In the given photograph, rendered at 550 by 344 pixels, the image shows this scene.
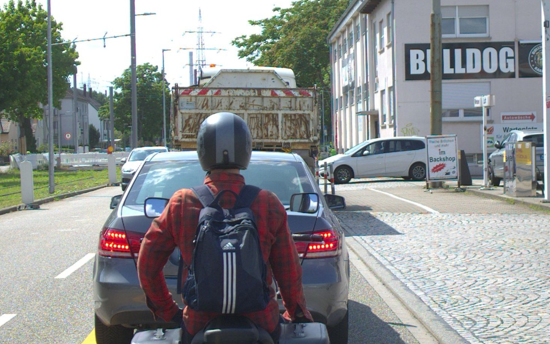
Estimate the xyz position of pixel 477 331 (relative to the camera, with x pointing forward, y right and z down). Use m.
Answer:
(10.44, 1.63, 1.27)

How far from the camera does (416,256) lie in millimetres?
16866

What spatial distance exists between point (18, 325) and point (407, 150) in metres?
36.7

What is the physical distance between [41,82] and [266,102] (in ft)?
182

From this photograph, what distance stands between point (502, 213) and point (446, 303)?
41.8 ft

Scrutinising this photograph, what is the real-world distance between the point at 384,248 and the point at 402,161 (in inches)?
1128

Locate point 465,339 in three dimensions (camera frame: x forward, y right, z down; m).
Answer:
(10.10, 1.48, 1.29)

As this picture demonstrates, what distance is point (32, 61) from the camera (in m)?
75.1

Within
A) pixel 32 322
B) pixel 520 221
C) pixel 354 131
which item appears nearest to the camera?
pixel 32 322

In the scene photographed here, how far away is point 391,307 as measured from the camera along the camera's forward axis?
12.4 m

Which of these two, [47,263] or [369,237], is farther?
[369,237]

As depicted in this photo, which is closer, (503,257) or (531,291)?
(531,291)

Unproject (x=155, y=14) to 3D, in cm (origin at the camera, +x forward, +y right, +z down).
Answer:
(7062, -651, -850)

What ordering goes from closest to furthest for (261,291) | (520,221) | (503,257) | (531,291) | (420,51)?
(261,291) < (531,291) < (503,257) < (520,221) < (420,51)

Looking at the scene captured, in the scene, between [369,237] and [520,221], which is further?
[520,221]

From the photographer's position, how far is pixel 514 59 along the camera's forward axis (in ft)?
165

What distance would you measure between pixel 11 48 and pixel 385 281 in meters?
62.4

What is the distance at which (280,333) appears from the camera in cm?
549

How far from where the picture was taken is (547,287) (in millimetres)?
12962

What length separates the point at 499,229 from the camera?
2087 cm

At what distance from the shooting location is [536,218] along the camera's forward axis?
76.2 ft

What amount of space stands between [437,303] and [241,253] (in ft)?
23.7

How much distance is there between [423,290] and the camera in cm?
1331
